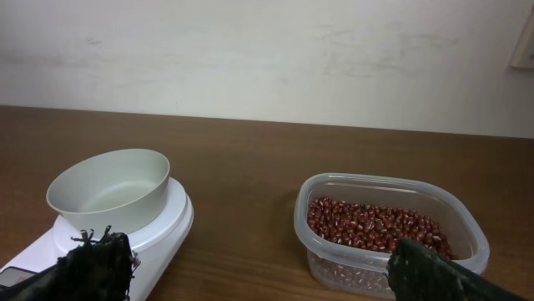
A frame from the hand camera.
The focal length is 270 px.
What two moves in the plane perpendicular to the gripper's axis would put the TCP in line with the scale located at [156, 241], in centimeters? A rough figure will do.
Left: 11 centimeters / down: 13 centimeters.
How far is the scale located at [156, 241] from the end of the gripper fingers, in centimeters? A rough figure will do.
23 centimeters.
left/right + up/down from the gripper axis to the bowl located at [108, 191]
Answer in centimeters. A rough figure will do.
Left: 20 centimeters / down: 12 centimeters.
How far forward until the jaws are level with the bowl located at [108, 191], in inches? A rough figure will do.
8 inches.
